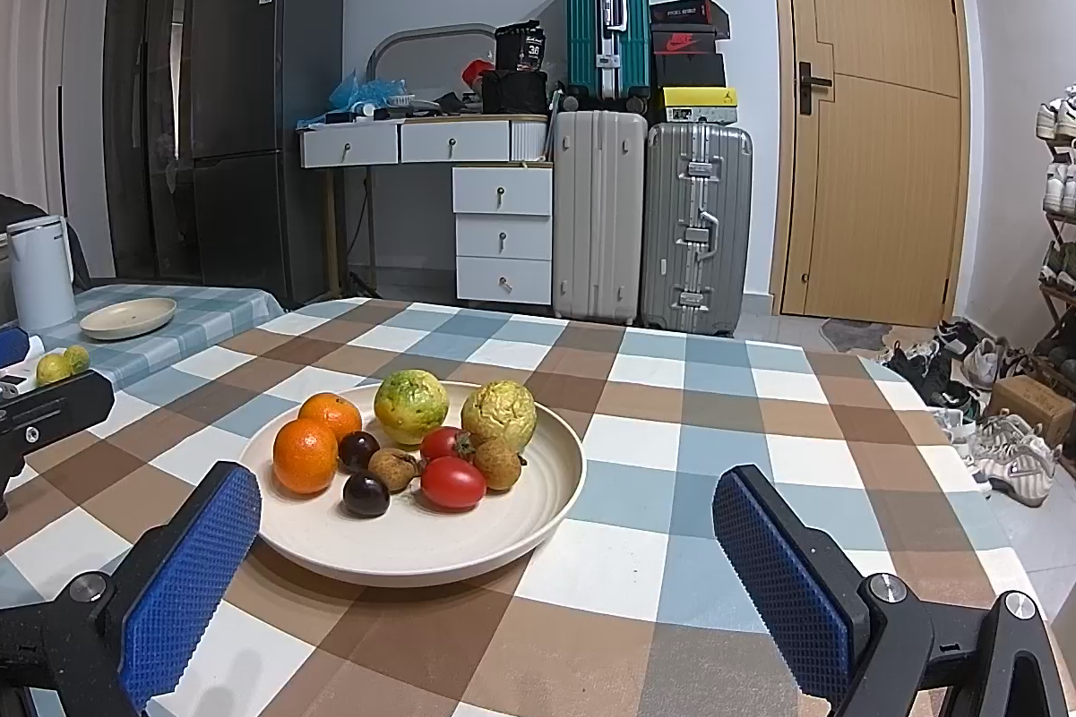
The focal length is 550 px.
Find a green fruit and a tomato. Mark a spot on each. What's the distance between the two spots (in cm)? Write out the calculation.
Green fruit: at (408, 404), depth: about 34.3 cm
Tomato: at (453, 484), depth: about 29.0 cm
Difference across the image: about 4.8 cm
Depth difference = 34.3 - 29.0 = 5.3 cm
Total distance = sqrt(difference across the image^2 + depth difference^2) = sqrt(4.8^2 + 5.3^2) = 7.2 cm
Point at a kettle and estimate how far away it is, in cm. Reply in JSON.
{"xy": [40, 267], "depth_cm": 87.8}
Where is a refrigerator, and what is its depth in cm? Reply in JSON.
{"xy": [264, 28], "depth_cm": 192.0}
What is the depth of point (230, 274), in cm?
237.5
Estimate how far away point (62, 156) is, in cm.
251.9
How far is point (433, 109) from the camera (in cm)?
208.2
